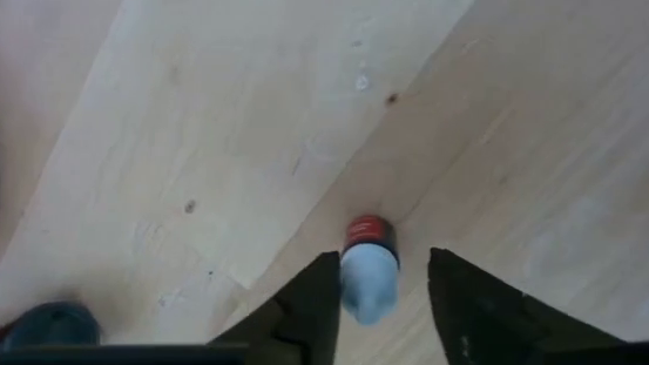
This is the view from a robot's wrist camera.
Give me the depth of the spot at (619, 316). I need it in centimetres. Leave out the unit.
12.7

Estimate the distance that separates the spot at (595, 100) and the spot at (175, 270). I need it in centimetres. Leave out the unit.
16.0

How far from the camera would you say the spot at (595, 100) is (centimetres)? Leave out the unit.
11.2

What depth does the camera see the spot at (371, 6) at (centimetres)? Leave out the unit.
11.6

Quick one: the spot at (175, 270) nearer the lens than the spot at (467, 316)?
no

